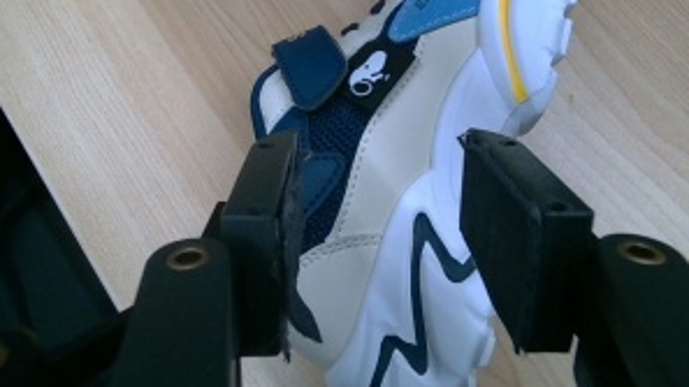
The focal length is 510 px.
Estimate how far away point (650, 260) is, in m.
0.066
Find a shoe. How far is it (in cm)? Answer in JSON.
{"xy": [434, 70], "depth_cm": 15.7}
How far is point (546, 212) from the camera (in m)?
0.069
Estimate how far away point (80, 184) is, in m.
0.230
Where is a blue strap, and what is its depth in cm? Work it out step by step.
Position in the image: (309, 56)
Opposite edges: (287, 80), (343, 52)
Apparent size = sqrt((343 - 287)^2 + (80 - 52)^2) = 63 px
Actual size: about 2.1 cm
Depth = focal length * actual size / apparent size = 510 * 2.1 / 63 = 17.0 cm
